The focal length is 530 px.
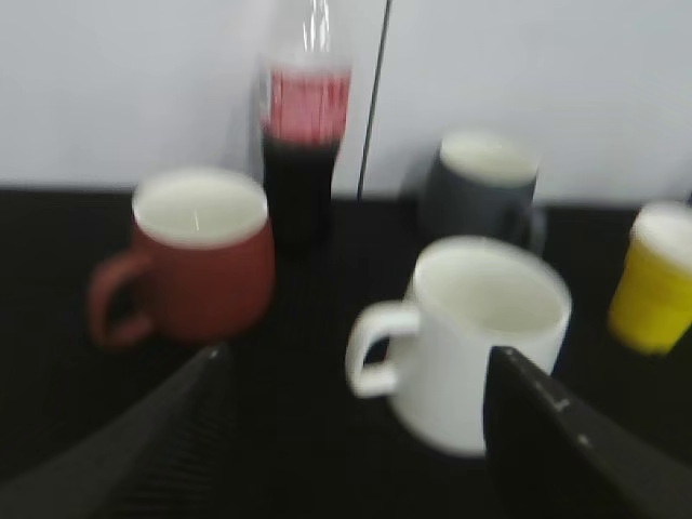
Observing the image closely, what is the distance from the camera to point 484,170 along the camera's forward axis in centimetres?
45.3

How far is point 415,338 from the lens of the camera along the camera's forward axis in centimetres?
26.6

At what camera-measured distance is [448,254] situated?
29.7cm

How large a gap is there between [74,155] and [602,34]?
1.518 ft

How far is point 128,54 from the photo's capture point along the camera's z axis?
0.418m

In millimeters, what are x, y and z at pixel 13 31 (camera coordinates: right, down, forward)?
(-247, -156, 398)

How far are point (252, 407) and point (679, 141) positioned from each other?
49.2 centimetres

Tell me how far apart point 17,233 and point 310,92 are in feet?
0.790

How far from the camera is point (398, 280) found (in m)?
0.397

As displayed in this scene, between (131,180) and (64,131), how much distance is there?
0.064m

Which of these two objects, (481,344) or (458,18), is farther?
(458,18)

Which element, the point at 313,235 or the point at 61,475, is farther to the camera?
the point at 313,235

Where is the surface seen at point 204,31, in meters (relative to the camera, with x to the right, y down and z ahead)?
(-0.109, -0.163, 0.415)

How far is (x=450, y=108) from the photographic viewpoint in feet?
1.576

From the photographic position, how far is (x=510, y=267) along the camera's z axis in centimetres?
29.6

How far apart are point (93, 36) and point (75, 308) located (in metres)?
0.211

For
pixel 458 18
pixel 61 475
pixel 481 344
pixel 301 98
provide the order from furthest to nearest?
pixel 458 18
pixel 301 98
pixel 481 344
pixel 61 475

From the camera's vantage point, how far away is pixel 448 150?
1.467ft

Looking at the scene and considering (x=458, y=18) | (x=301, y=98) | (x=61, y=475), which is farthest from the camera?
(x=458, y=18)

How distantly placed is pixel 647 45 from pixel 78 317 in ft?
1.647

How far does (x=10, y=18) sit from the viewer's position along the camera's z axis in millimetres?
393

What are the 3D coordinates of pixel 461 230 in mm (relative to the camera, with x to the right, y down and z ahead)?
(91, -9, 421)

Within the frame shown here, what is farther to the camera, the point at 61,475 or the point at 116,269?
the point at 116,269
